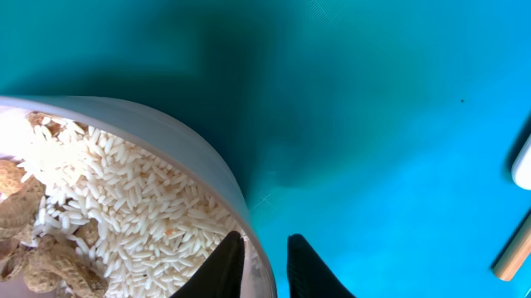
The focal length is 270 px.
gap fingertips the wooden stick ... 13.6 centimeters
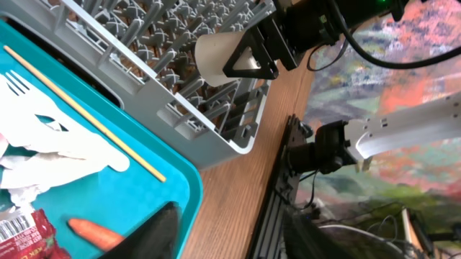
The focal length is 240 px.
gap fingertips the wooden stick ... 28.6 centimeters
